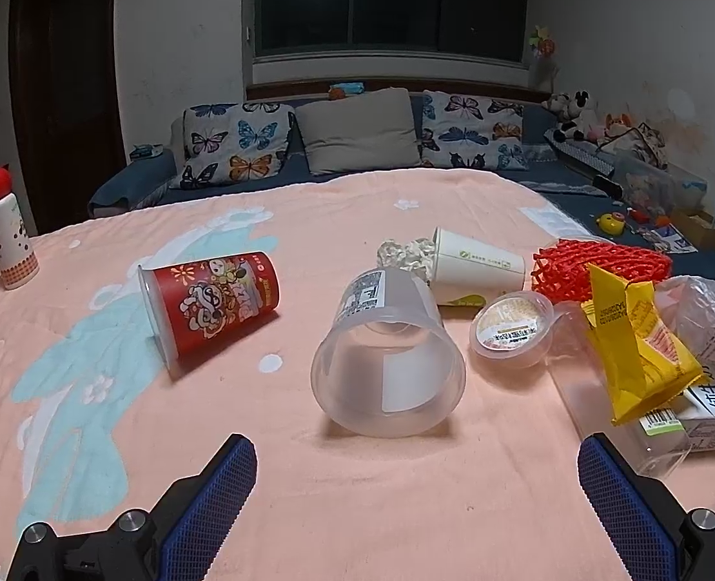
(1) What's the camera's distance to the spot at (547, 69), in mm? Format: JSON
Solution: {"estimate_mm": 2333}
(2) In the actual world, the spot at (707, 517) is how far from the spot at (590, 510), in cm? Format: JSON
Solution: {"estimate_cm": 17.0}
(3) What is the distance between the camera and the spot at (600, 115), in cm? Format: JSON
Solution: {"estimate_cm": 186.7}
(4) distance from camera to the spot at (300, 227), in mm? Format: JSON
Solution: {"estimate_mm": 529}
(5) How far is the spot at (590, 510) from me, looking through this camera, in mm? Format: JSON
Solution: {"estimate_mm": 180}
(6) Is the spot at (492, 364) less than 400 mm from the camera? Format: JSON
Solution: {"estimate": true}
